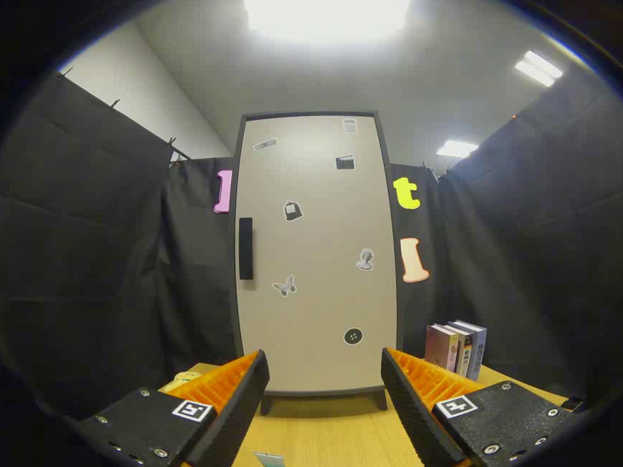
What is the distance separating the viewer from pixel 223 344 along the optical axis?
991 millimetres

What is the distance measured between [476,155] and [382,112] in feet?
4.489

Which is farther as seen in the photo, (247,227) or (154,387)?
(154,387)

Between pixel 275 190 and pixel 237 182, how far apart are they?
9.7 centimetres

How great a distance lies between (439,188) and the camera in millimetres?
1631

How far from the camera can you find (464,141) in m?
2.307

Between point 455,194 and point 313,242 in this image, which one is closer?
point 313,242

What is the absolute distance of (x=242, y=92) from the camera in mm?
1861

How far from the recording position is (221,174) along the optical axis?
1.403 meters

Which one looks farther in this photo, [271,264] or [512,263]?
[512,263]

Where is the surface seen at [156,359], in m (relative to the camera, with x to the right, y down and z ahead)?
(-0.801, 0.690, 0.826)

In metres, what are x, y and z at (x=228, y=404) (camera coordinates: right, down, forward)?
(-0.039, 0.085, 0.073)

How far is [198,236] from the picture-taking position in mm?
1176

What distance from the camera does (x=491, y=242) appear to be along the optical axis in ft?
3.260

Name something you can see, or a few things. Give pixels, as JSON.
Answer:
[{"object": "small teal-and-white tube", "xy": [273, 464]}, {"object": "wooden table", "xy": [336, 446]}]

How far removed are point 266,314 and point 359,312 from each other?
0.195 meters

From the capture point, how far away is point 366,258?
0.480 metres

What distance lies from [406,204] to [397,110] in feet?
4.204
